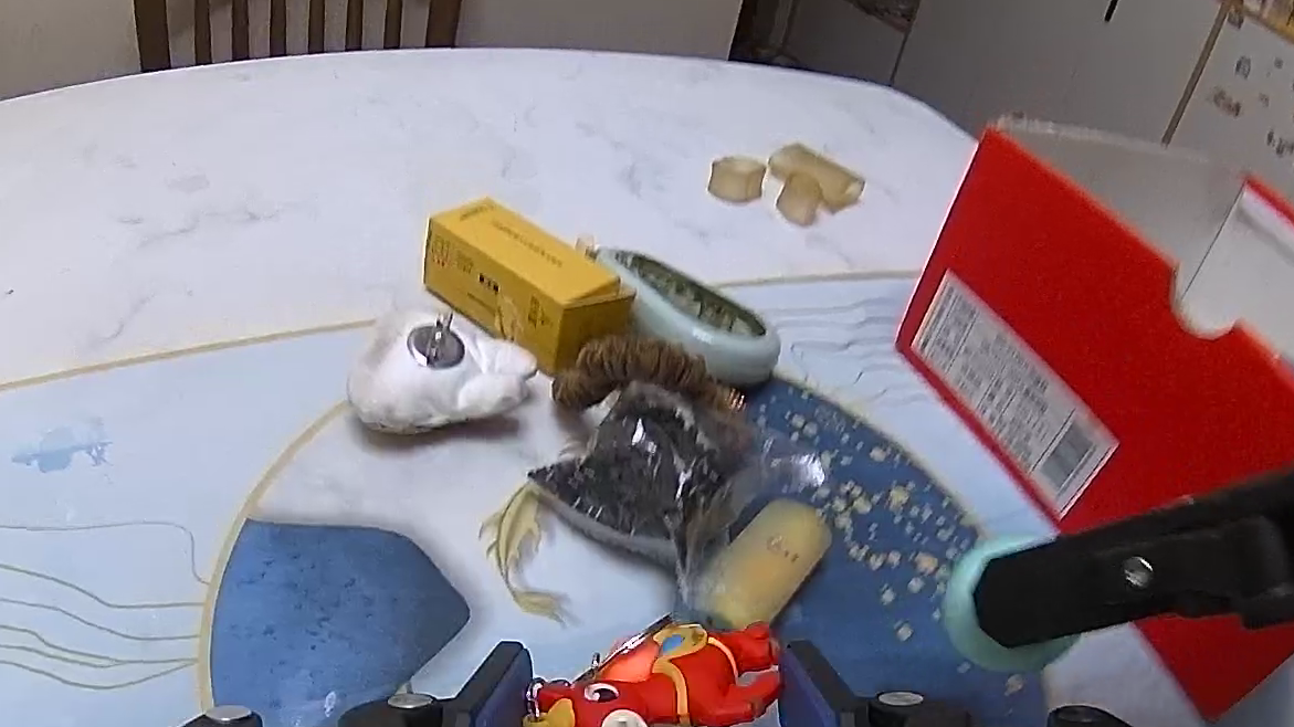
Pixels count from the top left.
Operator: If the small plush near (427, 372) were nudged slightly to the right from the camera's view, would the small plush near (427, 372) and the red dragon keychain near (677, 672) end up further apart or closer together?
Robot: closer together
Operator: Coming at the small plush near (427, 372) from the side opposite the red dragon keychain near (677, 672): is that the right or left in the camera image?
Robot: left
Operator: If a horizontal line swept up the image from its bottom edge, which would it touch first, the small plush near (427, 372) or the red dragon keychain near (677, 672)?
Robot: the red dragon keychain
